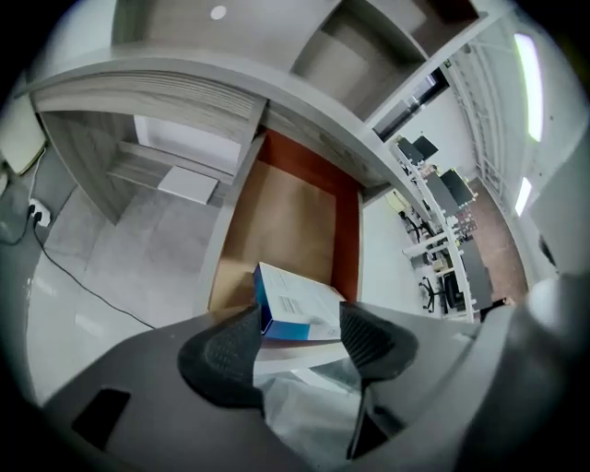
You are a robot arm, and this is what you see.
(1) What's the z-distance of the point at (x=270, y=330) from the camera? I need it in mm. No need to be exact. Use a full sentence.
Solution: The point at (x=270, y=330) appears at a camera distance of 104 mm.
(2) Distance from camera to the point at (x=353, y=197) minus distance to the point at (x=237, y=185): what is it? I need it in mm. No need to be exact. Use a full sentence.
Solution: The depth gap between the point at (x=237, y=185) and the farther point at (x=353, y=197) is 103 mm.
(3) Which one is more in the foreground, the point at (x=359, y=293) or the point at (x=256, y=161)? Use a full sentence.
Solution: Weighing the point at (x=359, y=293) against the point at (x=256, y=161) for camera distance, the nearer is the point at (x=359, y=293).
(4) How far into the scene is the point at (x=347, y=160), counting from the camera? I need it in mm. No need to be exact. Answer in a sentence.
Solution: The camera's distance to the point at (x=347, y=160) comes out to 186 mm.
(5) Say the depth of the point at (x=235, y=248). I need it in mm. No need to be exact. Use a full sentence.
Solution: The point at (x=235, y=248) has a depth from the camera of 179 mm.
